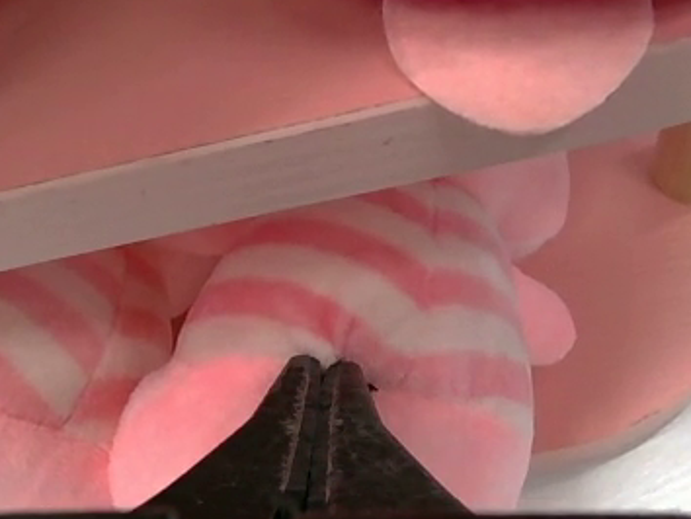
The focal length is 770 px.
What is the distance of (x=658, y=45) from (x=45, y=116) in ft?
0.246

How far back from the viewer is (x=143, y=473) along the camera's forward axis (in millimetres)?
147

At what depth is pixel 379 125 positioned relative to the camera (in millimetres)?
91

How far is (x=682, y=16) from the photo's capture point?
3.40 inches

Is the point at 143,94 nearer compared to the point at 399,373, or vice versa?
the point at 143,94

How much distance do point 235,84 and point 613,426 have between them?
0.580 feet

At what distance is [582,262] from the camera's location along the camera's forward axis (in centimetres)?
25.3

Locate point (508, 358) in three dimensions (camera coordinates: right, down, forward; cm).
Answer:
(3.5, 2.1, 16.2)

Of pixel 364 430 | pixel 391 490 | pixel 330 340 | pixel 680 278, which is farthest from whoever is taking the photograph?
pixel 680 278

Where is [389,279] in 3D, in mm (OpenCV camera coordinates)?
(9, 4, 152)

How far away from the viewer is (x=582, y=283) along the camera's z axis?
9.81 inches

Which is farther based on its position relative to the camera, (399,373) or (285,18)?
(399,373)

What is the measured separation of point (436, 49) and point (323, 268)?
0.228 feet

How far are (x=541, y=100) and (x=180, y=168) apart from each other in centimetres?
4.3

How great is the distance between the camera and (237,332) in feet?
0.489

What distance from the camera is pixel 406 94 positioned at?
0.089 m

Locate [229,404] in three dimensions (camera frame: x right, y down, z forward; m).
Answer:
(-0.022, 0.028, 0.145)

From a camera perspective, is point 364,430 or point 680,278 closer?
point 364,430

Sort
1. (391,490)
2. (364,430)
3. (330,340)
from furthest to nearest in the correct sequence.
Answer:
(330,340) > (364,430) > (391,490)

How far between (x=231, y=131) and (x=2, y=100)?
0.034 m

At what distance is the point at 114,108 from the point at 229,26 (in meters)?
0.018

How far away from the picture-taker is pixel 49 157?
0.312ft

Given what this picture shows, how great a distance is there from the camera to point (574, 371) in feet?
0.770
